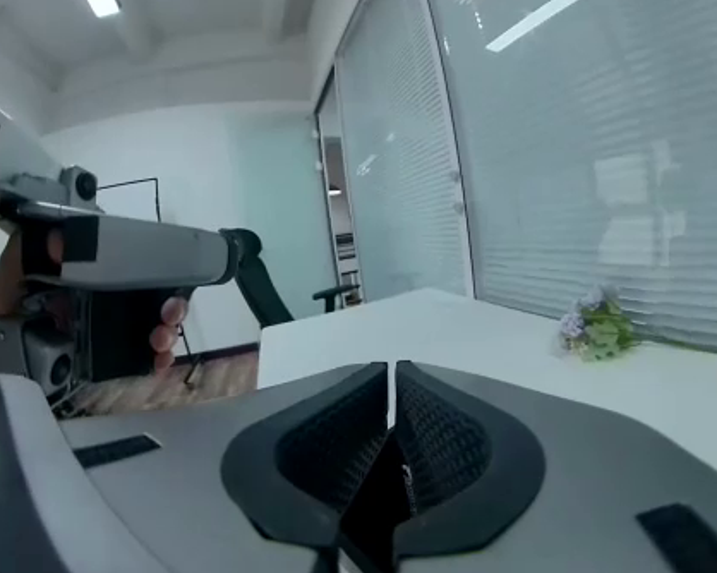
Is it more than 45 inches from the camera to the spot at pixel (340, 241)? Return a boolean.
True

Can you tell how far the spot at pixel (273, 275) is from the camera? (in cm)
245.5 centimetres or so.

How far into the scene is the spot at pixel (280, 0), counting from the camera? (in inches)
It's 59.2 inches away.

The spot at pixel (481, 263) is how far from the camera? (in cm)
About 67.8 centimetres.

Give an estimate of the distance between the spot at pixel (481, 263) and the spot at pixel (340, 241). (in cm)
It comes to 207.9 centimetres.

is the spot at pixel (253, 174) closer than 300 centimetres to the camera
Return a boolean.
True

